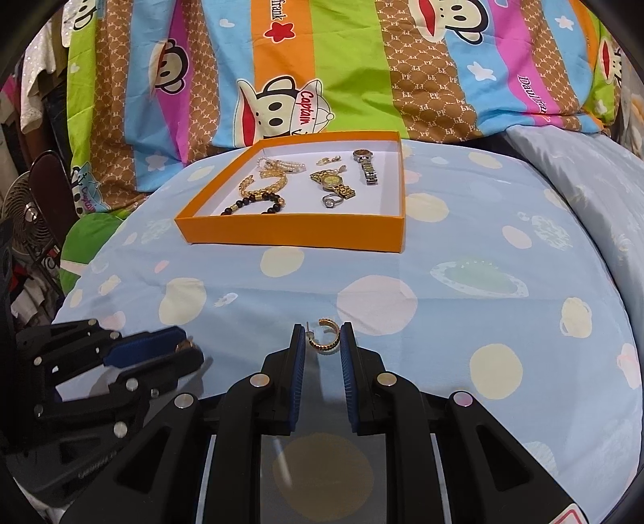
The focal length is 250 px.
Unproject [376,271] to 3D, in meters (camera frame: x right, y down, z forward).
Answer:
(0.036, 0.000, 0.168)

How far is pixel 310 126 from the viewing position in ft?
1.391

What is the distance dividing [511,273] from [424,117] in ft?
1.167

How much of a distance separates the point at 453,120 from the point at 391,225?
1.101 feet

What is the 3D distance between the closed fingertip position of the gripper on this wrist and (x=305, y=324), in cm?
2.4

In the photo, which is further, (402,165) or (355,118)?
(355,118)

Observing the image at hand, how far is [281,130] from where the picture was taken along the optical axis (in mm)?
426

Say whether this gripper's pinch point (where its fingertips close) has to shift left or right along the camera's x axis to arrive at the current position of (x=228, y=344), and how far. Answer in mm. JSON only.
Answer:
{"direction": "left", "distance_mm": 62}

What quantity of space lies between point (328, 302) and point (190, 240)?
0.531ft

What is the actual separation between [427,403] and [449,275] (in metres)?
0.106

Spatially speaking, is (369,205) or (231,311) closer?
(231,311)

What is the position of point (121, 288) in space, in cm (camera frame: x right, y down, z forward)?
(-22.4, 1.9, 21.0)

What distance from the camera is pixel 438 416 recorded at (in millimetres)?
66

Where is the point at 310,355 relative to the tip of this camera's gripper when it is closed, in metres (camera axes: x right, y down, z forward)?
(-0.008, 0.011, 0.006)

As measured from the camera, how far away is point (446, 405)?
68 millimetres

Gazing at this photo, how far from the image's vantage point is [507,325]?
121 millimetres

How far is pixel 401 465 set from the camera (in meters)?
0.045

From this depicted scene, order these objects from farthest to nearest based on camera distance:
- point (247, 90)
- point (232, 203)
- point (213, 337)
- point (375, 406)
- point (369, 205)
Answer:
point (247, 90) > point (232, 203) > point (369, 205) > point (213, 337) > point (375, 406)

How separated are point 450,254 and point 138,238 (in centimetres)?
36.5

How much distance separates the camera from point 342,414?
4.33 inches

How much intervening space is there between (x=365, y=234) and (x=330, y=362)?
0.293ft

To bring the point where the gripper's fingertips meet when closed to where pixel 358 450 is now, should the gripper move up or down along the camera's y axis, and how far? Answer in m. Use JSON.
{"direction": "down", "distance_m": 0.049}

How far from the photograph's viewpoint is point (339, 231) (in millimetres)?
175

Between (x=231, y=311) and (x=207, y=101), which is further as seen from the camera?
(x=207, y=101)

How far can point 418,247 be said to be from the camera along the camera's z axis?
6.97 inches

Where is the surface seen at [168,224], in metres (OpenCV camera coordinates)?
(-0.202, -0.061, 0.276)

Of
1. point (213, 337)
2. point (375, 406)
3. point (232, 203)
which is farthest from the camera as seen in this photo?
point (232, 203)
